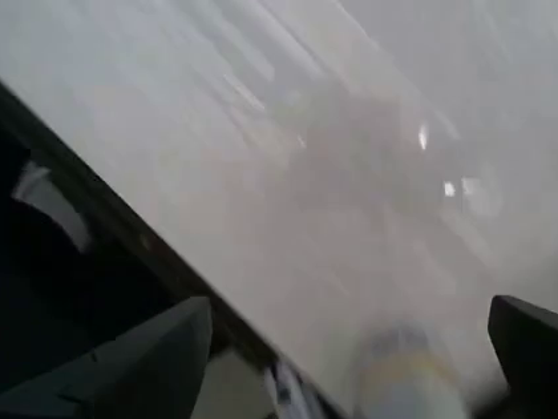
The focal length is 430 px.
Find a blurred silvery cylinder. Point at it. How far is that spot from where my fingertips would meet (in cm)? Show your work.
Where the fingertips would meet: pixel (355, 313), depth: about 10.9 cm
Blurred silvery cylinder: pixel (405, 398), depth: about 20.6 cm
Forward = object depth - fingertip depth = 20.6 - 10.9 = 9.7 cm
Right of the fingertips: about 3.3 cm
Down from the fingertips: about 5.7 cm
Total distance = sqrt(forward^2 + right^2 + down^2) = sqrt(9.7^2 + 3.3^2 + 5.7^2) = 11.7 cm
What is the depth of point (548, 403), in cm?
8.4
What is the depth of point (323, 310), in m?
0.261
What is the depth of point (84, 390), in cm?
6.1
